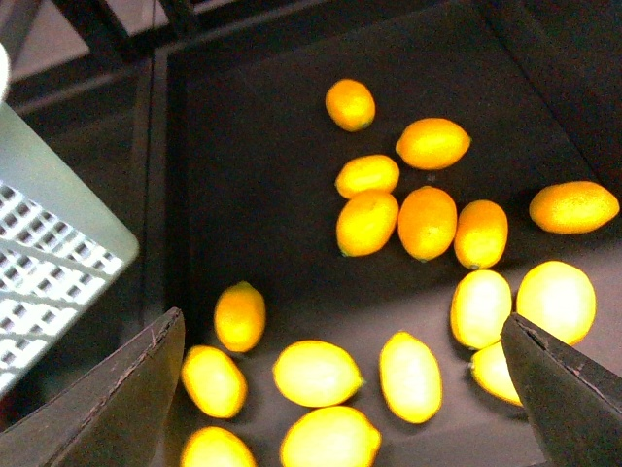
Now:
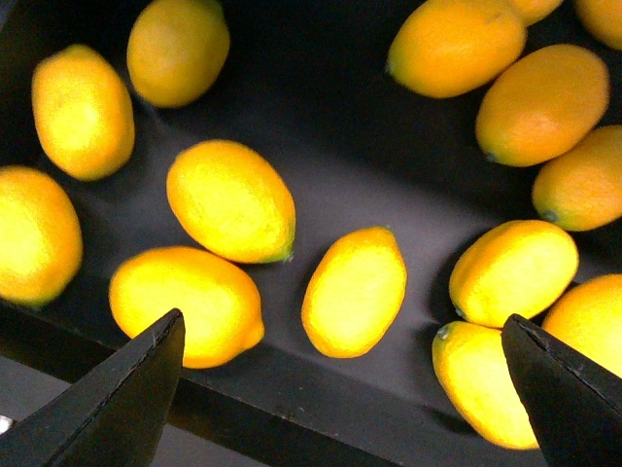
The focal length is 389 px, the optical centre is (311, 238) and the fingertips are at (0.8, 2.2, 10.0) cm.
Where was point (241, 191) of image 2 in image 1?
[317, 363]
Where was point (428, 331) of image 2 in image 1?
[468, 371]
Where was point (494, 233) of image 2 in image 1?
[456, 294]
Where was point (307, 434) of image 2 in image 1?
out of view
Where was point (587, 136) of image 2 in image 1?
[458, 222]
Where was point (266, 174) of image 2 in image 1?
[323, 346]
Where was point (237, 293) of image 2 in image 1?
[351, 420]
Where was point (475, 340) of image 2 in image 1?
[489, 356]
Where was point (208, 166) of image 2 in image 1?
[294, 362]
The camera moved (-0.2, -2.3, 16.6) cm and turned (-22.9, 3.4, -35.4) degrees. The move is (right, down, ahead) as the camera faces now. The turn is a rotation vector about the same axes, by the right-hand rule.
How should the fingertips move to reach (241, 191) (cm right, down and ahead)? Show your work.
Same point in image 1: (317, 363)
Lens distortion: small
With the camera's turn undone = (317, 363) rotated by (22.9, -3.4, 35.4) degrees = (270, 187)
Disparity in x = 270 - 241 = 29 px
Pixels from centre = 270 - 311 = -41 px
Depth = (focal length * move right - pixels from centre * move ahead) / disparity = (389 * (-0.2) - (-41) * 16.6) / 29 = (-77.8 - (-680.6)) / 29 = 602.8 / 29 = 20.8 cm
Right of the camera = (x - centre x) * depth / focal length = (241 - 311) * 20.8 / 389 = -3.7 cm
Down from the camera = (y - centre y) * depth / focal length = (191 - 238) * 20.8 / 389 = -2.5 cm
From the fingertips = (right, down, depth) - fingertips = (-3.7, -2.5, 20.8) - (0.8, 2.2, 10.0) = (-4.5, -4.7, 10.8) cm
Would the fingertips close on that exact spot? no
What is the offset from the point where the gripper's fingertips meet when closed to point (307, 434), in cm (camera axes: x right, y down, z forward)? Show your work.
Same point in image 1: out of view, so can't triangulate
Estimated depth: about 23.8 cm
Right of the camera = (x - centre x) * depth / focal length = (307 - 311) * 23.8 / 389 = -0.2 cm
Down from the camera = (y - centre y) * depth / focal length = (434 - 238) * 23.8 / 389 = 12.0 cm
From the fingertips = (right, down, depth) - fingertips = (-0.2, 12.0, 23.8) - (0.8, 2.2, 10.0) = (-1.0, 9.8, 13.8) cm
Would the fingertips close on that exact spot? no
